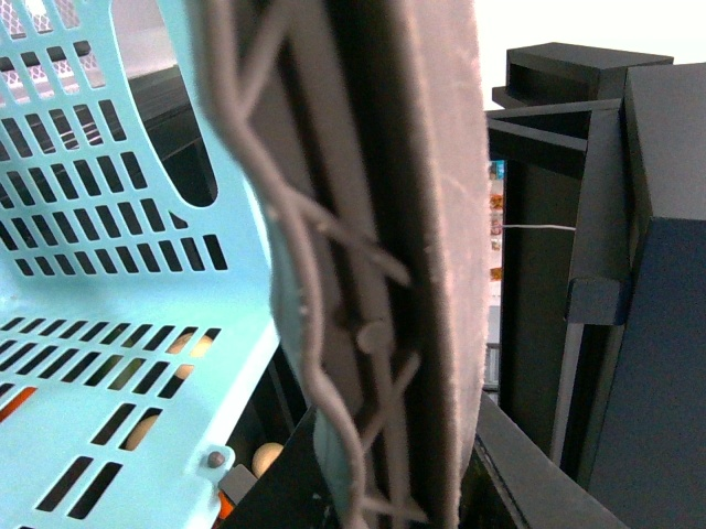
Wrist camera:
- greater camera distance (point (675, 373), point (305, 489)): point (675, 373)
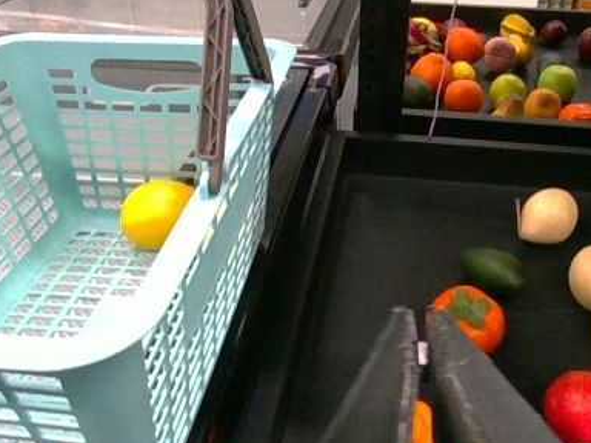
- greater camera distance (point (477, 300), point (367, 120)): point (367, 120)
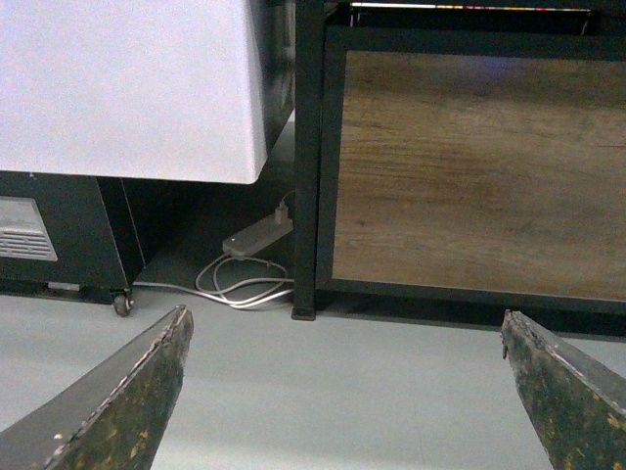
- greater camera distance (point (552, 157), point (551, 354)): point (552, 157)
